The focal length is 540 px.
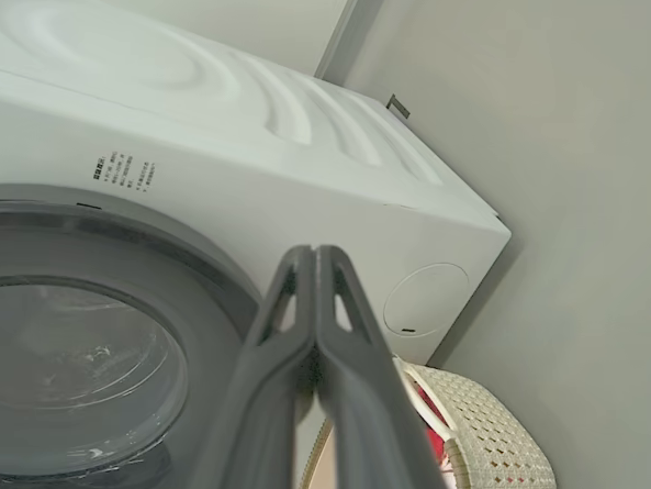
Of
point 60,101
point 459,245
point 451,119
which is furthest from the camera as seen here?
point 451,119

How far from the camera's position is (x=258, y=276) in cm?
50.8

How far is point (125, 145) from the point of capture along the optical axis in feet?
1.450

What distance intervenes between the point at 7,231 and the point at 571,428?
0.527 m

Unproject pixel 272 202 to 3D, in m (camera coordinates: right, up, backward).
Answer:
(-0.049, 0.037, -0.486)

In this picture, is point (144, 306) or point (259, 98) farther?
point (259, 98)

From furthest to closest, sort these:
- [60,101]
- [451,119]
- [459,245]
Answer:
1. [451,119]
2. [459,245]
3. [60,101]

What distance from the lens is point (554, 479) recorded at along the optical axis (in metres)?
0.503

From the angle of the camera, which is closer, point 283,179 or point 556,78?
point 283,179

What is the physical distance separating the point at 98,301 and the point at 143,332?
2.26 inches

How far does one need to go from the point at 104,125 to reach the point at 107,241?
0.096 meters

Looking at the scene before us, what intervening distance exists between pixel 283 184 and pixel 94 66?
0.233m

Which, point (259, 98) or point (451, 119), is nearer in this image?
point (259, 98)

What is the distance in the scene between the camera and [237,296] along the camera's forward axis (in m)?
0.504

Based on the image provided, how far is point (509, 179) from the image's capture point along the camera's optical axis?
0.680m

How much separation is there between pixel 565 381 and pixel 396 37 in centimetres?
71.2

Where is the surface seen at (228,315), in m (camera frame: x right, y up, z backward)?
(-0.095, -0.070, -0.514)

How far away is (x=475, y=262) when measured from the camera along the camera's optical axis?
0.568 metres

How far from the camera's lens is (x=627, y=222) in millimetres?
518

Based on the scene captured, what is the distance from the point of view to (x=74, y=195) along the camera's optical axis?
0.440m

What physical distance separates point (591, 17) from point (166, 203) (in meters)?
0.525

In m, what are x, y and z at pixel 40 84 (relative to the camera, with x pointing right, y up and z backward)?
(-0.248, 0.139, -0.453)

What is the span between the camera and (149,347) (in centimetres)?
54.5
